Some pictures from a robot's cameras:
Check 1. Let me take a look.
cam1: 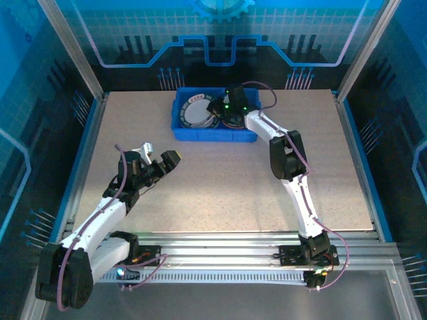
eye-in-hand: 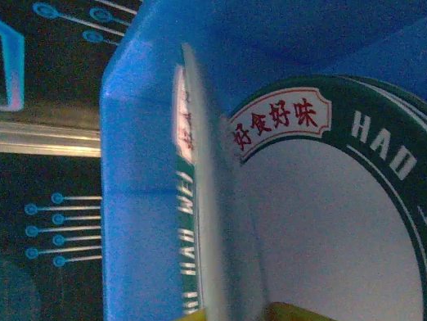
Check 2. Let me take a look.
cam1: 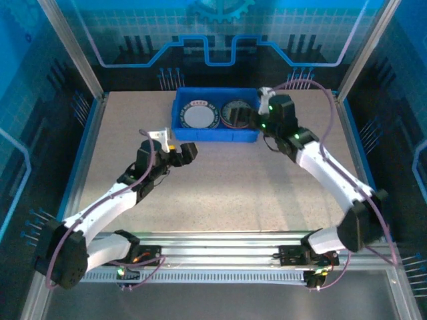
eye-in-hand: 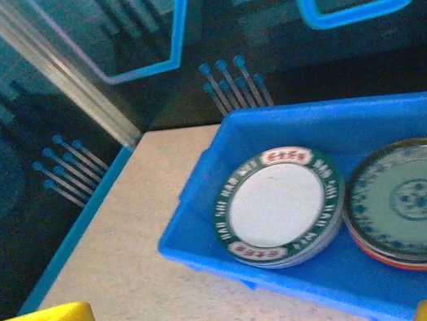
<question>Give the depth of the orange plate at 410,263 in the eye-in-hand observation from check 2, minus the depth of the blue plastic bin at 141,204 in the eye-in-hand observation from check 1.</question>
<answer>4.4 in</answer>
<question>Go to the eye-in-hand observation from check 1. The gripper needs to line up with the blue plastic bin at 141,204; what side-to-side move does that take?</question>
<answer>2.8 in to the left</answer>
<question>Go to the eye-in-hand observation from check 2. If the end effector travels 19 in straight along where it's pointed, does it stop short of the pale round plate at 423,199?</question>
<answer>nope</answer>
